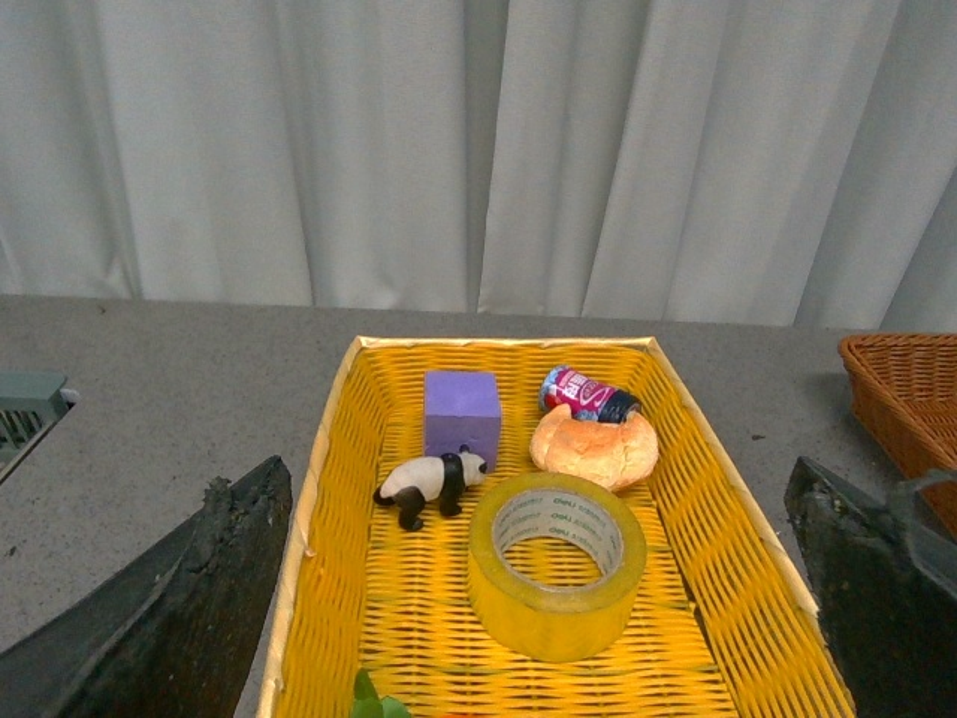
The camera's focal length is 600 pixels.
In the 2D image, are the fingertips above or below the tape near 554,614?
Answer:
above
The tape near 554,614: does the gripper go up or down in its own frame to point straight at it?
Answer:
down
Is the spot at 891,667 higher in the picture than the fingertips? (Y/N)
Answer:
N
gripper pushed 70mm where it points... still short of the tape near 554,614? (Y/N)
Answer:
Y
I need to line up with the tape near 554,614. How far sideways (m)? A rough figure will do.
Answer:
right 0.03m
